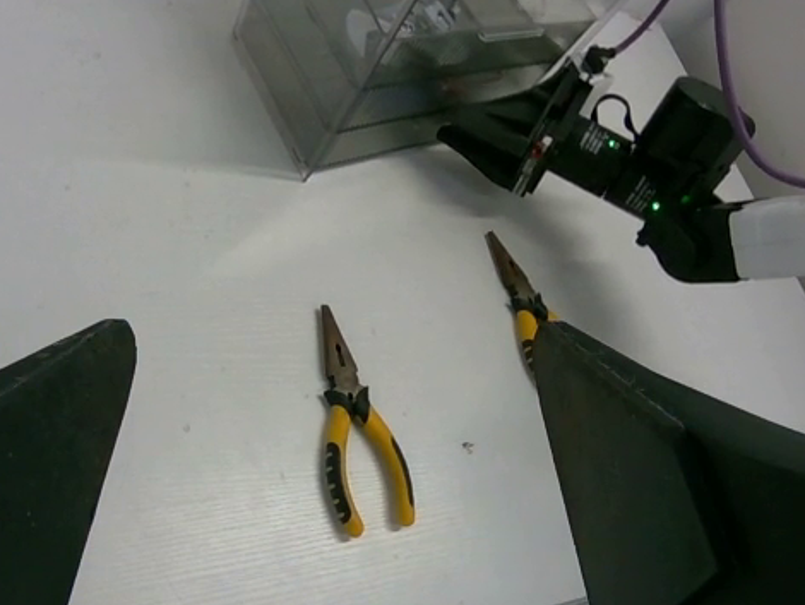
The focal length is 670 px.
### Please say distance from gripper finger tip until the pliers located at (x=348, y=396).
31.8 cm

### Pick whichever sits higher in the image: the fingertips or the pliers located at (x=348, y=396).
the fingertips

